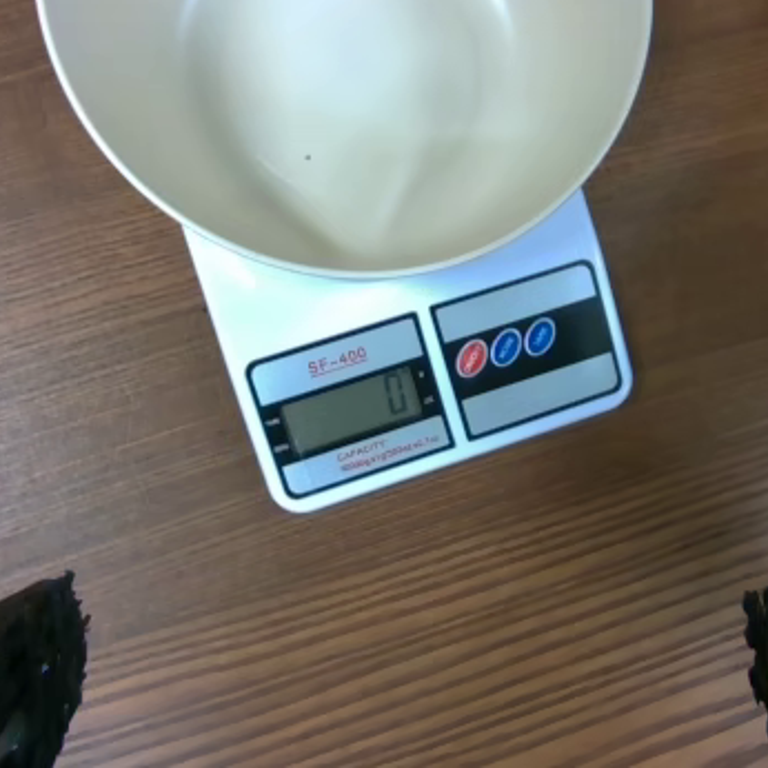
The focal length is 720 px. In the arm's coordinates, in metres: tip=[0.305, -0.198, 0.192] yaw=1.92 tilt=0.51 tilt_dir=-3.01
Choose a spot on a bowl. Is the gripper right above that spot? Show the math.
Bowl: pixel (345, 103)
Where the gripper would land: (375, 475)
Error right in the image ≈ -0.014 m
Error up in the image ≈ 0.134 m
Image right, in the arm's axes = (cos(yaw), sin(yaw)) = (cos(1.92), sin(1.92)) = (-0.342, 0.940)
Image up, in the arm's axes = (-sin(yaw), cos(yaw)) = (-0.940, -0.342)
Move = error right * image right + error up * image up = -0.014 * (-0.342, 0.940) + 0.134 * (-0.940, -0.342) = (-0.121, -0.059) m
New position = tip + move = (0.305, -0.198) + (-0.121, -0.059) = (0.184, -0.257) m
Distance to move = sqrt((-0.121)^2 + (-0.059)^2) = 0.135 m
Lined up (within 0.02 m)? 0.135 >= 0.02, so no
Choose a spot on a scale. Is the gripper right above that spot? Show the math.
Scale: pixel (433, 391)
Where the gripper would land: (375, 475)
Error right in the image ≈ 0.021 m
Error up in the image ≈ 0.033 m
Image right, in the arm's axes = (cos(yaw), sin(yaw)) = (cos(1.92), sin(1.92)) = (-0.342, 0.940)
Image up, in the arm's axes = (-sin(yaw), cos(yaw)) = (-0.940, -0.342)
Move = error right * image right + error up * image up = 0.021 * (-0.342, 0.940) + 0.033 * (-0.940, -0.342) = (-0.038, 0.008) m
New position = tip + move = (0.305, -0.198) + (-0.038, 0.008) = (0.267, -0.190) m
Distance to move = sqrt((-0.038)^2 + 0.008^2) = 0.039 m
Lined up (within 0.02 m)? 0.039 >= 0.02, so no
